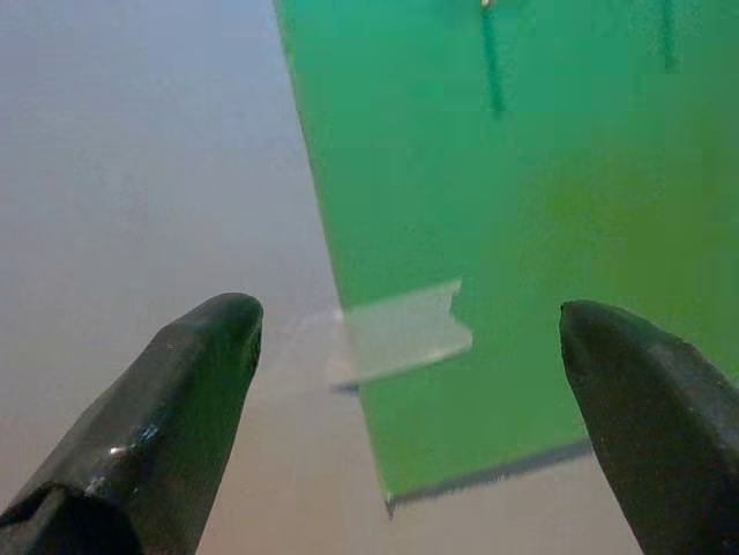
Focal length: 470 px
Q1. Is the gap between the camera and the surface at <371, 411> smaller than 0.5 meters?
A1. Yep

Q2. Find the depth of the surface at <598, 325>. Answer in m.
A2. 0.086

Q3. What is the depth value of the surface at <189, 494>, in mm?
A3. 69

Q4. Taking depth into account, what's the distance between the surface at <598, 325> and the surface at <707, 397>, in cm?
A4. 2.5

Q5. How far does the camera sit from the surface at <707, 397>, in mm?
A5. 63

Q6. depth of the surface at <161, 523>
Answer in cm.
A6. 6.2

